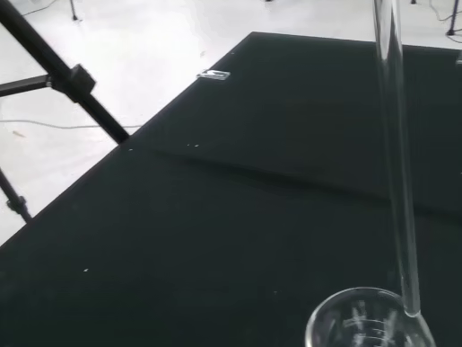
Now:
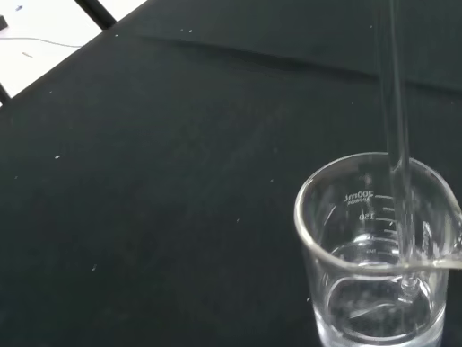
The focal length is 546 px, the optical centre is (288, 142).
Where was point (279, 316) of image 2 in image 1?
out of view
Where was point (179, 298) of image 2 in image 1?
out of view
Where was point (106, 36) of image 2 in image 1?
[121, 151]
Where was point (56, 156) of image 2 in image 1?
[84, 268]
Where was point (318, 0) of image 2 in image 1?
[308, 117]
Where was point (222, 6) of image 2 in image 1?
[224, 122]
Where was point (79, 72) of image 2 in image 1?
[99, 186]
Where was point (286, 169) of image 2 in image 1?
[287, 281]
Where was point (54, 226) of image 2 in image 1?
[86, 337]
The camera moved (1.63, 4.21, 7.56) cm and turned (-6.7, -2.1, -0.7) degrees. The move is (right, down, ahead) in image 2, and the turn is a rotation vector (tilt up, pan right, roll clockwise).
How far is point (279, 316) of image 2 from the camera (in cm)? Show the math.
In image 1: out of view, so can't triangulate
Depth ≈ 30.4 cm
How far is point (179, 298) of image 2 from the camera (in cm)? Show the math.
In image 1: out of view, so can't triangulate
Depth ≈ 32.1 cm
